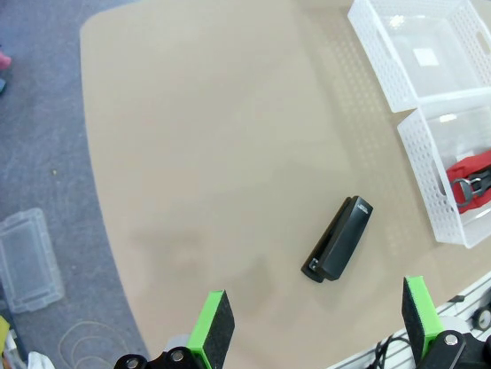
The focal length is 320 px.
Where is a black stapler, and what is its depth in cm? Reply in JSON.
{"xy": [330, 256], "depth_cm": 36.9}
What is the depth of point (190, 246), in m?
0.377
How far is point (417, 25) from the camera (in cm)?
52.6
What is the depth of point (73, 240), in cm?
108.2
